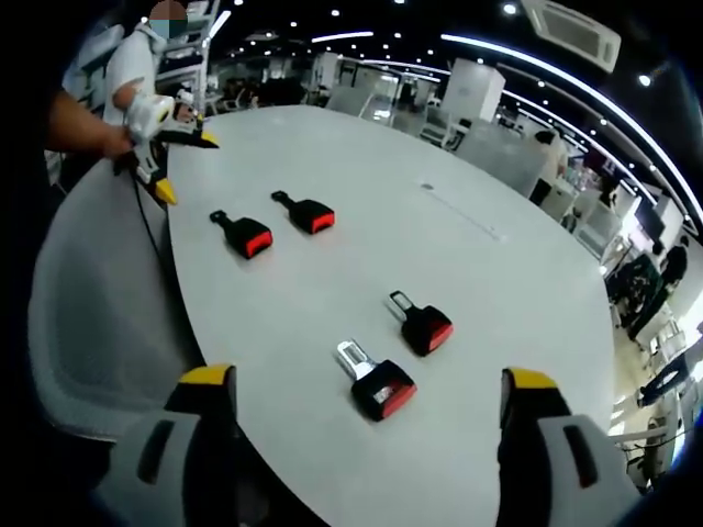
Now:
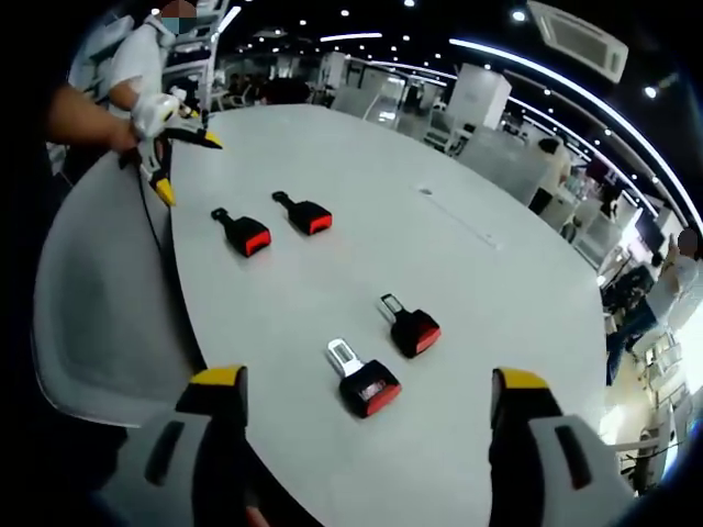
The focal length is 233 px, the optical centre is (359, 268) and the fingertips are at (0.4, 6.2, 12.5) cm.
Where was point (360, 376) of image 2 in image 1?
[373, 378]
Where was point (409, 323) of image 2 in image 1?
[420, 320]
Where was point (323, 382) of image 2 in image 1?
[334, 385]
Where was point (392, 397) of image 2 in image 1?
[408, 398]
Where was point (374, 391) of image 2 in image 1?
[388, 393]
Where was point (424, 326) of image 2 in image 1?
[436, 323]
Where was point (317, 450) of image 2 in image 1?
[331, 457]
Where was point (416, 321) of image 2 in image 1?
[428, 317]
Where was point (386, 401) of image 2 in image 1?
[401, 402]
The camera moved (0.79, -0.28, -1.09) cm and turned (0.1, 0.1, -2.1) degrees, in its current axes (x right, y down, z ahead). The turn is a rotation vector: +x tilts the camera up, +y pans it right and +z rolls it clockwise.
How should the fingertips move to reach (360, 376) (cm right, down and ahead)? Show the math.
In image 1: (373, 378)
Lens distortion: small
Corrected for the turn = (373, 378) rotated by (-0.1, -0.1, 2.1) degrees = (369, 379)
Disparity in x = 369 - 360 = 9 px, too small to triangulate
Depth ≈ 20.8 cm
Right of the camera ≈ 0.1 cm
Down from the camera ≈ 10.4 cm
From the fingertips = (right, down, depth) - fingertips = (0.1, 10.4, 20.8) - (0.4, 6.2, 12.5) = (-0.3, 4.2, 8.3) cm
If I closed now, would that point be between the fingertips? no
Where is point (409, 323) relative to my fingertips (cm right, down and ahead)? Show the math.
In image 1: (420, 320)
Lens distortion: small
Corrected for the turn = (420, 320) rotated by (-0.1, -0.1, 2.1) degrees = (418, 323)
Disparity in x = 418 - 409 = 9 px, too small to triangulate
Depth ≈ 26.5 cm
Right of the camera ≈ 5.9 cm
Down from the camera ≈ 6.5 cm
From the fingertips = (right, down, depth) - fingertips = (5.9, 6.5, 26.5) - (0.4, 6.2, 12.5) = (5.5, 0.3, 14.0) cm
If I closed now, would that point be between the fingertips? no
